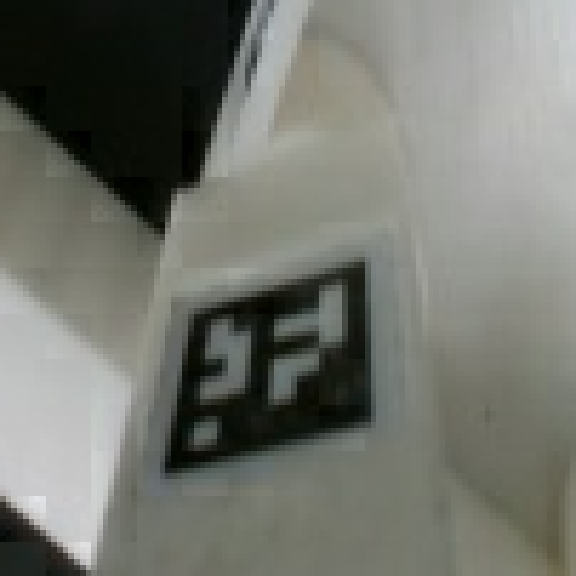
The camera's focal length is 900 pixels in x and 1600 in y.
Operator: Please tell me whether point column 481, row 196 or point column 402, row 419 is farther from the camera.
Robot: Point column 481, row 196
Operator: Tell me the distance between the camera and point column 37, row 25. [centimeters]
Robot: 14.3 cm
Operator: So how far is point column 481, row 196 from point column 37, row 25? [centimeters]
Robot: 7.4 cm
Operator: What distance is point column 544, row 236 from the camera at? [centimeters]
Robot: 14.9 cm
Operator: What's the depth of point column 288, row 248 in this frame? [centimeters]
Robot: 10.2 cm
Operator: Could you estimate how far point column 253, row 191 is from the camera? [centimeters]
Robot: 11.1 cm
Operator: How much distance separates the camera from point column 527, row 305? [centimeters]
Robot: 15.2 cm
